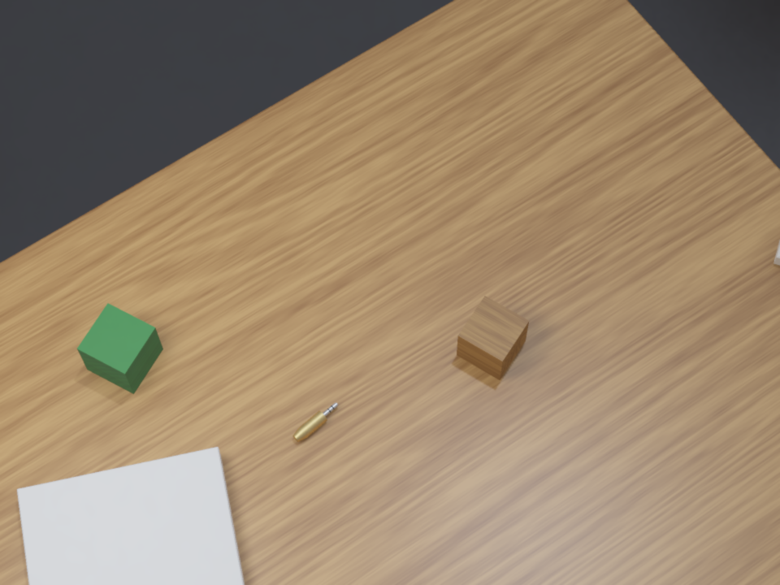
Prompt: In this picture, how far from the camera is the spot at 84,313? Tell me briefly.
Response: 121.8cm, roughly.

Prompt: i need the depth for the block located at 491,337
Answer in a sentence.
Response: I'd estimate 116.5cm.

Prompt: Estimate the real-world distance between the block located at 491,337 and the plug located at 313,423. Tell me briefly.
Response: Straight line: 14.7cm.

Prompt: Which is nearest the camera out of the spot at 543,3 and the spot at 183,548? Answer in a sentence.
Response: I'd say the spot at 183,548.

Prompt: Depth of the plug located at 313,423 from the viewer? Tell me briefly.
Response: 116.9cm.

